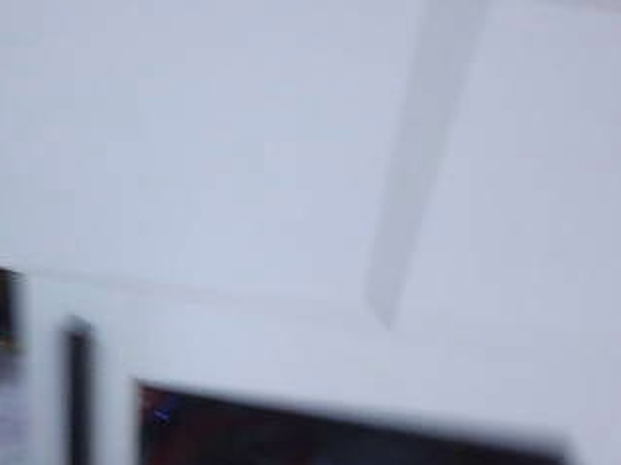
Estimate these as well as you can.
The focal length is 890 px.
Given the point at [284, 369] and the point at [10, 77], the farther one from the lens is the point at [284, 369].
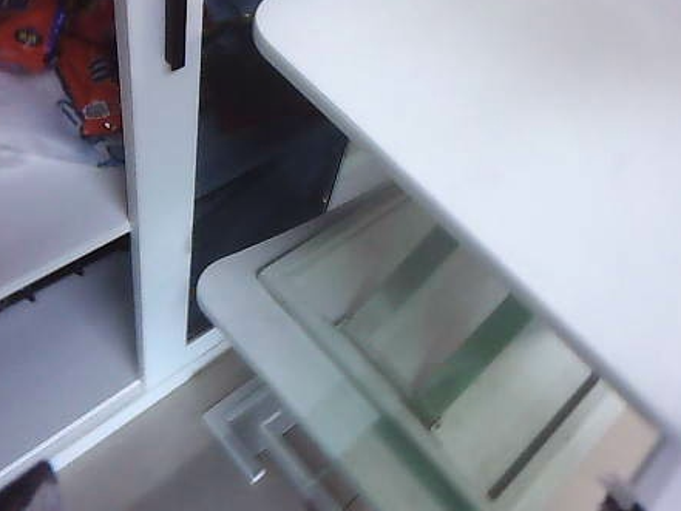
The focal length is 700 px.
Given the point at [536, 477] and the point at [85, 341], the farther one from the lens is the point at [85, 341].
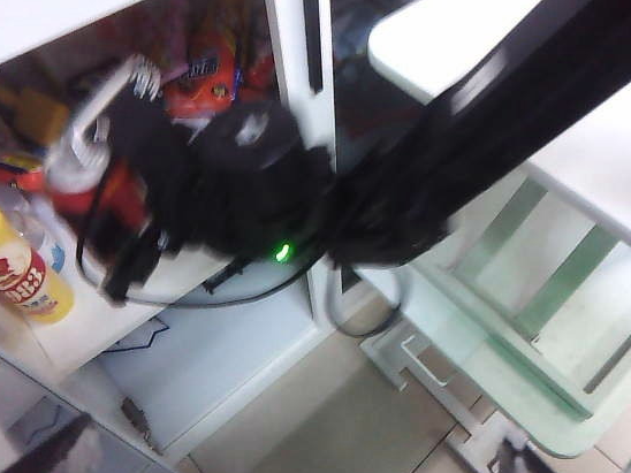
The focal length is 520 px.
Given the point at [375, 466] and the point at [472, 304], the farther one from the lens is the point at [375, 466].
